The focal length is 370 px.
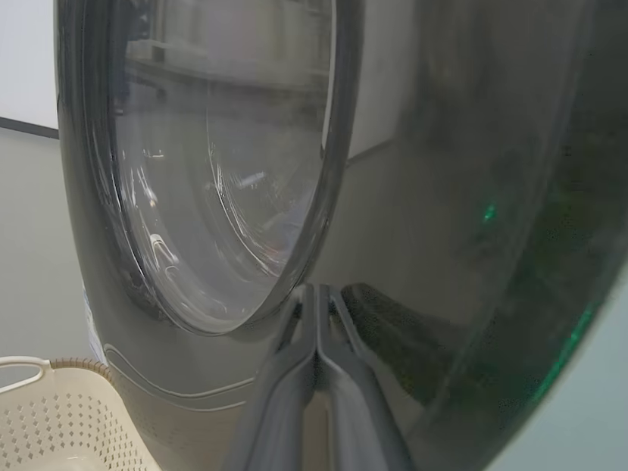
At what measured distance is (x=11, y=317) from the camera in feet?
1.93

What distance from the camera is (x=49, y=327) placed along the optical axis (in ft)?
1.95

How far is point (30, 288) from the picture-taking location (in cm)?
65.8

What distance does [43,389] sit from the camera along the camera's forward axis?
0.40 m

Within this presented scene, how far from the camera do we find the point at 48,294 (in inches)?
25.83

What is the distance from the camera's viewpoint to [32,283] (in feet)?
2.19

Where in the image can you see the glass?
[214, 151]
